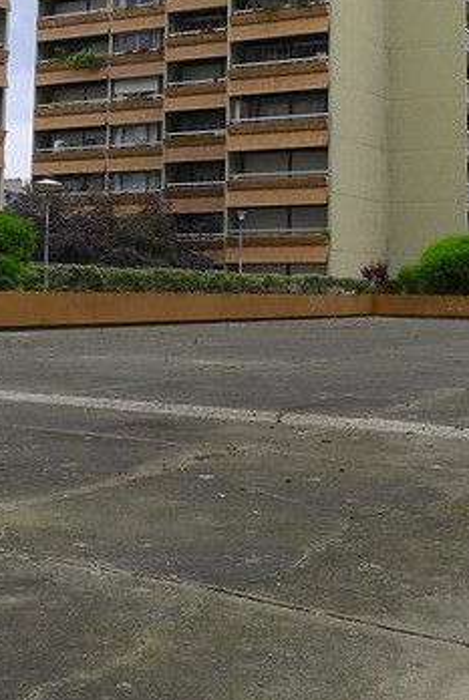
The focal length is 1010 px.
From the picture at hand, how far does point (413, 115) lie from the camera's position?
5127 centimetres

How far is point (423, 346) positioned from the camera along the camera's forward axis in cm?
1608

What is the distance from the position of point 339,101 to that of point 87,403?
41.9m

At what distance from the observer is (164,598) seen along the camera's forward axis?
10.9ft

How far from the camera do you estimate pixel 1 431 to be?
6.69 meters

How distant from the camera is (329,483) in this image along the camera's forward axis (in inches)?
202

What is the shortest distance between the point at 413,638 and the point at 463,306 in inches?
1122

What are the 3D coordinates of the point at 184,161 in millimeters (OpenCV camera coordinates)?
(-2683, -9986, 53008)

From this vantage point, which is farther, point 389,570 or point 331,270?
point 331,270

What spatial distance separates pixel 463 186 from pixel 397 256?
521 centimetres

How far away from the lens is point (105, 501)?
4672mm

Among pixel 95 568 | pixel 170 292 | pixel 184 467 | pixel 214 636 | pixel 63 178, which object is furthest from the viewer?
pixel 63 178

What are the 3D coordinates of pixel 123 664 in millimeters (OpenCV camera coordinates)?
(-281, 800, 2815)

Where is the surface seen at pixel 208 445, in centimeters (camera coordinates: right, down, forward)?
(-15, 55, 621)

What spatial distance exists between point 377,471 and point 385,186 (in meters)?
48.3

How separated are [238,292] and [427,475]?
23.1 meters

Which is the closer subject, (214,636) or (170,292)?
(214,636)

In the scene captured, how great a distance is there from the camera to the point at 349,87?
159ft

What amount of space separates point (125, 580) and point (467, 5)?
51.6m

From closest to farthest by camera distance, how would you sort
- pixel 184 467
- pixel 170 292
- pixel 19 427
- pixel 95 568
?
pixel 95 568 → pixel 184 467 → pixel 19 427 → pixel 170 292

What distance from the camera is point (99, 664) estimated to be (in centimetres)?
281

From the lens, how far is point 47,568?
364cm

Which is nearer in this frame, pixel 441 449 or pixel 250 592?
pixel 250 592
